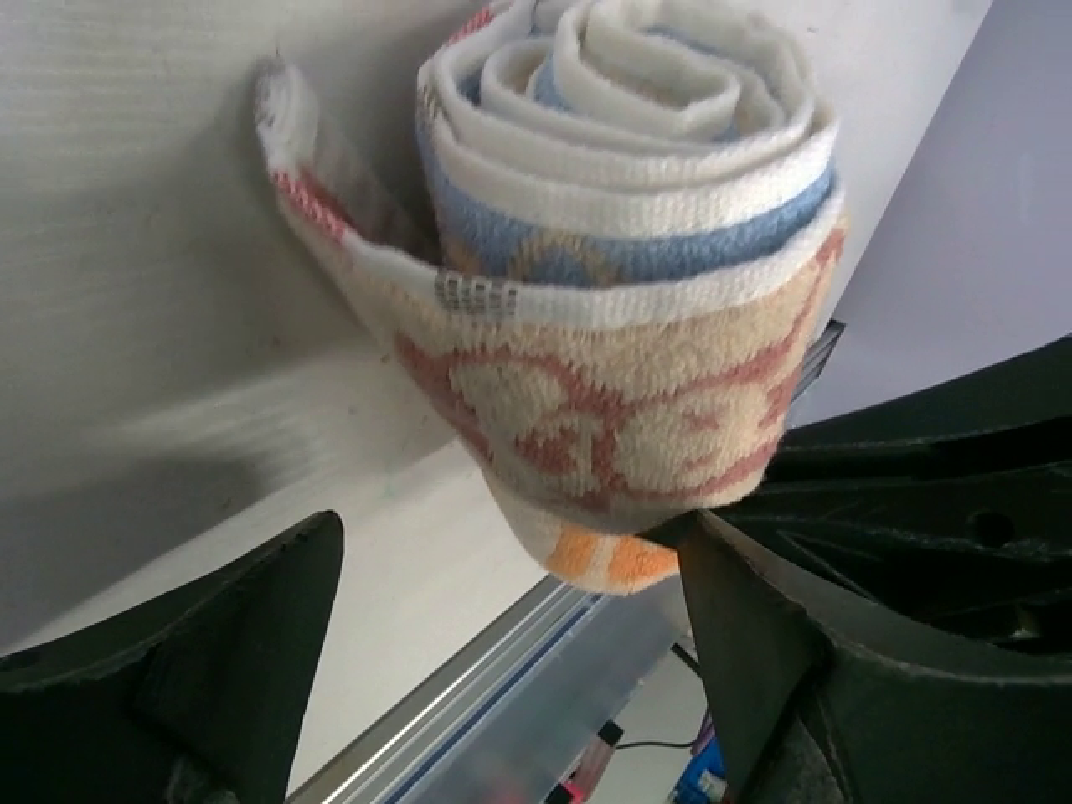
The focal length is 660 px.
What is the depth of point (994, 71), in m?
0.582
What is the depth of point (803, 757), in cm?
8.1
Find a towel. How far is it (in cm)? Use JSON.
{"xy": [605, 317], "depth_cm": 9.6}
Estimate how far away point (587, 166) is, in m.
0.093
